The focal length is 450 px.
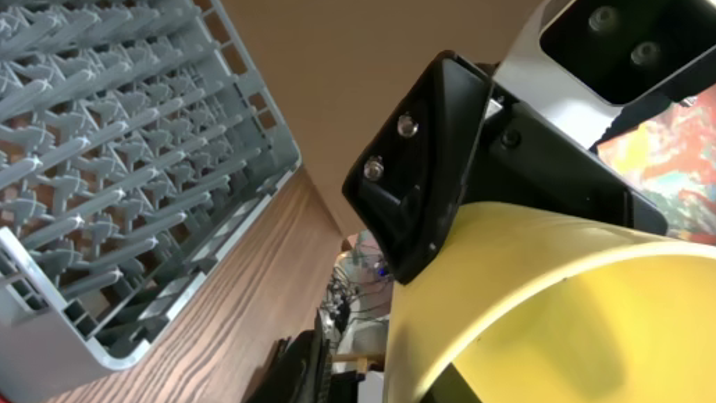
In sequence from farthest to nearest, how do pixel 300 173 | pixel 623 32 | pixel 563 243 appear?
pixel 300 173 > pixel 623 32 > pixel 563 243

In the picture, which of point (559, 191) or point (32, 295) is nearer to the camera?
point (559, 191)

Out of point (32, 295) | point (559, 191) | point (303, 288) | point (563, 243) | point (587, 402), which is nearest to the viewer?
point (563, 243)

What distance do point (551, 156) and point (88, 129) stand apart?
0.487m

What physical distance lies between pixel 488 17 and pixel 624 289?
80.0 centimetres

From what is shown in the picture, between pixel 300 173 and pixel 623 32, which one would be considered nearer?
pixel 623 32

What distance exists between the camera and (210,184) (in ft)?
1.959

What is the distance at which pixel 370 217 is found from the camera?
14.6cm

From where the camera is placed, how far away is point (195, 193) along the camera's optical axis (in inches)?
22.71

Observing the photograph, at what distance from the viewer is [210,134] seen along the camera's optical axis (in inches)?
25.72

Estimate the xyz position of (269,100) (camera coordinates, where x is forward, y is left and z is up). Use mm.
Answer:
(723, 142, 162)

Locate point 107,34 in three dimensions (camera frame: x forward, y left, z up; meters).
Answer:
(0.546, 0.304, 0.204)

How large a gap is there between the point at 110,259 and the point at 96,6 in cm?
33.5

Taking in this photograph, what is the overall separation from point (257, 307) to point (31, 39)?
1.386 feet

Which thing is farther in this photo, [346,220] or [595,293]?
[346,220]

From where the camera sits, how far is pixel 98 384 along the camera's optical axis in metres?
0.417

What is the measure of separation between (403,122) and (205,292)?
49.2 cm

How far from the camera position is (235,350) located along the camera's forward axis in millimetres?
591

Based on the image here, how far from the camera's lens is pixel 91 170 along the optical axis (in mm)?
478

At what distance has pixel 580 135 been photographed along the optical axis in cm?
17.5

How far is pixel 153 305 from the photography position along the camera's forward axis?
0.416 metres

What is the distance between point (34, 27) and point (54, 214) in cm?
18.9

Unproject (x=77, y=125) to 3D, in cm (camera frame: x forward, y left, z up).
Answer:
(46.8, 29.1, 7.9)
